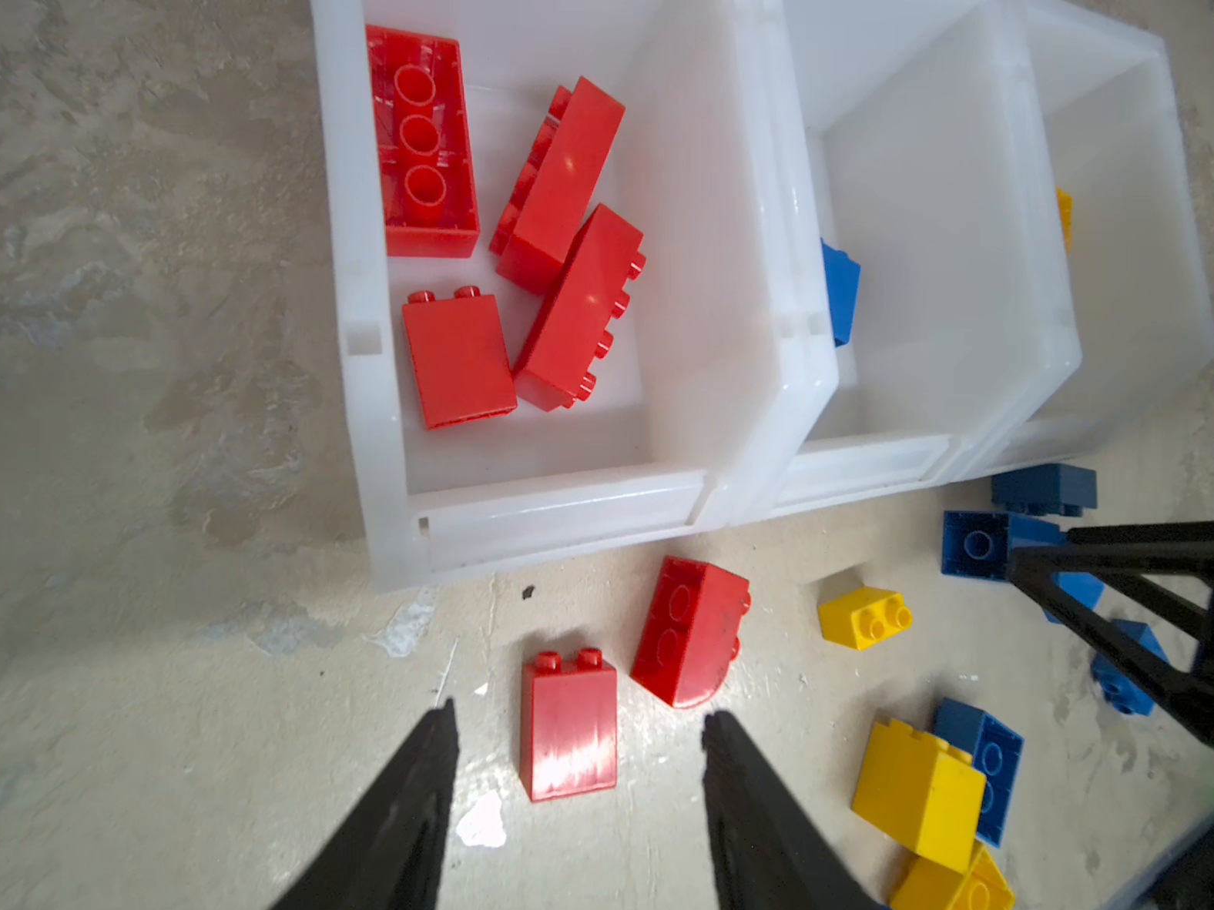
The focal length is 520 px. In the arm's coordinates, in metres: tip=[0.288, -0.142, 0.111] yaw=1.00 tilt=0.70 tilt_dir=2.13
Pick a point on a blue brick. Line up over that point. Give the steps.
Blue brick: at (1052, 489)
Where the gripper would land: (486, 643)
Offset right in the image ≈ 0.276 m
Offset up in the image ≈ 0.054 m
Image right, in the arm's axes = (cos(yaw), sin(yaw)) = (cos(1.00), sin(1.00)) = (0.540, 0.841)
Image up, in the arm's axes = (-sin(yaw), cos(yaw)) = (-0.841, 0.540)
Move = offset right · image right + offset up · image up = 0.276 · (0.540, 0.841) + 0.054 · (-0.841, 0.540) = (0.104, 0.261) m
Target = tip + move = (0.288, -0.142) + (0.104, 0.261) = (0.392, 0.119) m
Length of the move = √(0.104² + 0.261²) = 0.281 m
Lined up before the move (within 0.02 m)? 0.281 ≥ 0.02, so no
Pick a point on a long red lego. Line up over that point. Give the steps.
Long red lego: at (570, 338)
Where the gripper would land: (486, 643)
Offset right in the image ≈ 0.019 m
Offset up in the image ≈ 0.095 m
Image right, in the arm's axes = (cos(yaw), sin(yaw)) = (cos(1.00), sin(1.00)) = (0.540, 0.841)
Image up, in the arm's axes = (-sin(yaw), cos(yaw)) = (-0.841, 0.540)
Move = offset right · image right + offset up · image up = 0.019 · (0.540, 0.841) + 0.095 · (-0.841, 0.540) = (-0.070, 0.067) m
Target = tip + move = (0.288, -0.142) + (-0.070, 0.067) = (0.218, -0.075) m
Length of the move = √((-0.070)² + 0.067²) = 0.097 m
Lined up before the move (within 0.02 m)? 0.097 ≥ 0.02, so no
